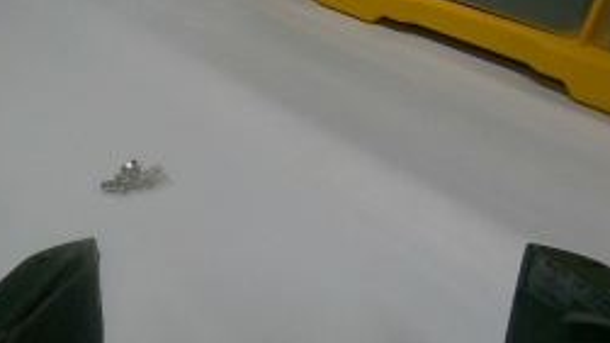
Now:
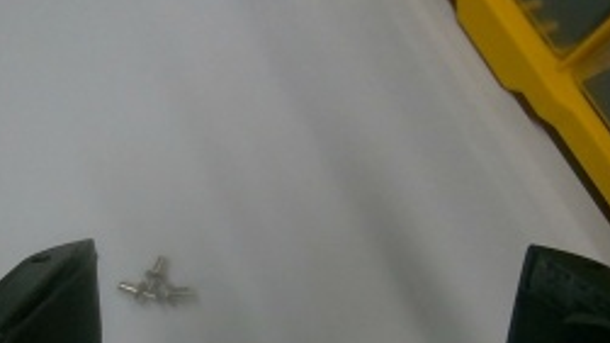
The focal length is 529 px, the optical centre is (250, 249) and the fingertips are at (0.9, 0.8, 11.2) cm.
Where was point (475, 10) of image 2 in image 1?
out of view
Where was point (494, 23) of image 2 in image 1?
out of view
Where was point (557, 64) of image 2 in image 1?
out of view
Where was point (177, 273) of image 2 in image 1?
[147, 160]
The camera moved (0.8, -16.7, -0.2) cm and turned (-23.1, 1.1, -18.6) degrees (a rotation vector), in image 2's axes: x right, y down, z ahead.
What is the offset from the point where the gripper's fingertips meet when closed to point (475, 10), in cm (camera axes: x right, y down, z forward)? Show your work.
Same point in image 1: out of view, so can't triangulate
Estimated depth ≈ 28.3 cm
Right of the camera = (x - centre x) * depth / focal length = (475 - 250) * 28.3 / 529 = 12.0 cm
Down from the camera = (y - centre y) * depth / focal length = (10 - 249) * 28.3 / 529 = -12.8 cm
Offset = (right, down, depth) - fingertips = (12.0, -12.8, 28.3) - (0.9, 0.8, 11.2) = (11.1, -13.6, 17.1) cm
Is that point where the fingertips would close? no
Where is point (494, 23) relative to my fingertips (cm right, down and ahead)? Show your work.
Same point in image 1: out of view, so can't triangulate
Estimated depth ≈ 27.5 cm
Right of the camera ≈ 12.8 cm
Down from the camera ≈ -11.9 cm
Offset = (right, down, depth) - fingertips = (12.8, -11.9, 27.5) - (0.9, 0.8, 11.2) = (11.9, -12.7, 16.3) cm
Is that point where the fingertips would close? no
